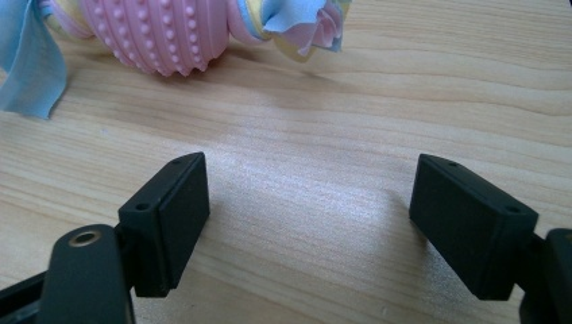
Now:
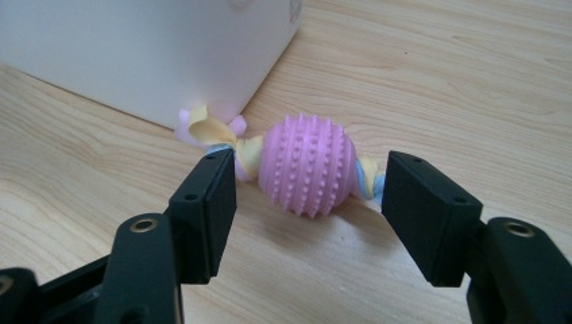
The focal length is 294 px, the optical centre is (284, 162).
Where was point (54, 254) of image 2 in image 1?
out of view
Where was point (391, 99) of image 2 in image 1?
out of view
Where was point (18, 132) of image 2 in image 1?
out of view
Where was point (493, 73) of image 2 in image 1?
out of view
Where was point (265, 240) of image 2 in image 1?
[126, 125]
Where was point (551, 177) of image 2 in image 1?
[494, 12]
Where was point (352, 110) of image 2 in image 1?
out of view
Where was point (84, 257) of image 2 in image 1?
out of view
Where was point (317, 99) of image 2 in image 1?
out of view
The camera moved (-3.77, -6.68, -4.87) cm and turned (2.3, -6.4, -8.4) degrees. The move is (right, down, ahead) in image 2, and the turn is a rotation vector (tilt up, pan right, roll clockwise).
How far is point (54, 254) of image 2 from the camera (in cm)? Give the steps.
Same point in image 1: out of view, so can't triangulate
Estimated depth ≈ 17.4 cm
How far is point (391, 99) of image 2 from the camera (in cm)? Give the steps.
Same point in image 1: out of view, so can't triangulate
Estimated depth ≈ 23.2 cm
